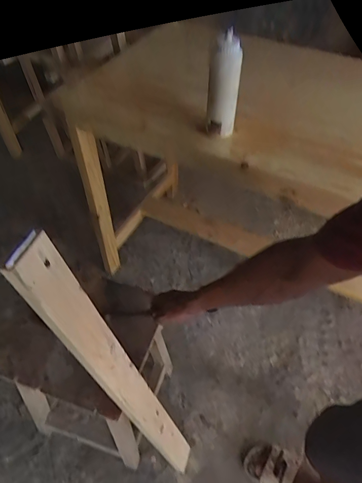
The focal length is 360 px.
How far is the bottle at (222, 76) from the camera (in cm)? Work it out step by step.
Edge pixels: (232, 27), (219, 135)
Real size ≈ 22.2 cm
Size in the image = √((232 - 219)² + (135 - 27)²) = 109 px
Distance = focal length · real size / size in the image = 360 · 22.2 / 109 = 73.3 cm
